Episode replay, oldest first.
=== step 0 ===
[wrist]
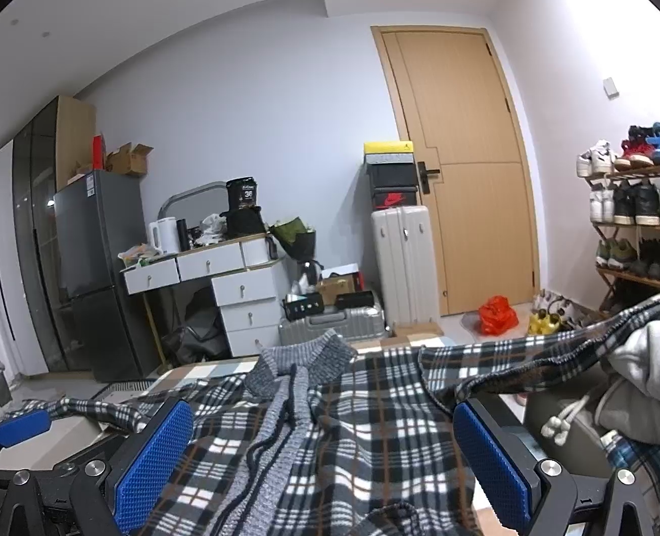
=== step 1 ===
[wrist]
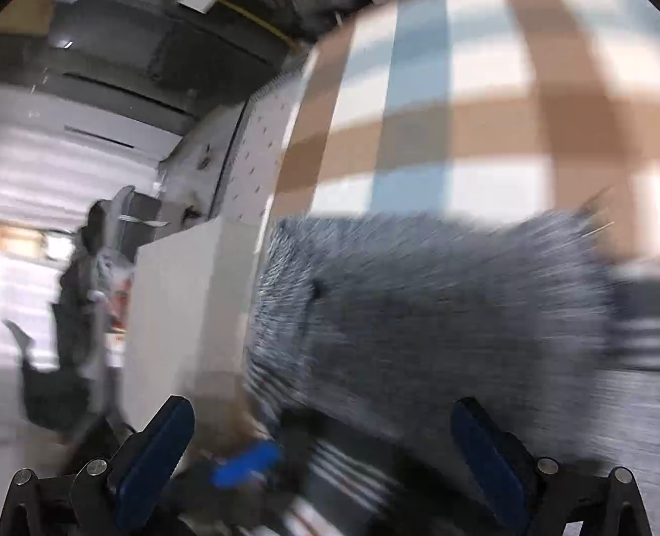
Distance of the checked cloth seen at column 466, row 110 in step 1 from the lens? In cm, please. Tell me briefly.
About 18 centimeters from the camera.
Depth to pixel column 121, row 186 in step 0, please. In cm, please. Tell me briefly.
The camera is 175 centimeters from pixel column 121, row 186 in step 0.
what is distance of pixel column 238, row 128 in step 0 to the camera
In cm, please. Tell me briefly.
Roughly 191 centimeters.
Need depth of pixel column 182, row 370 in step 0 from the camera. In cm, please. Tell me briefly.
About 68 centimeters from the camera.
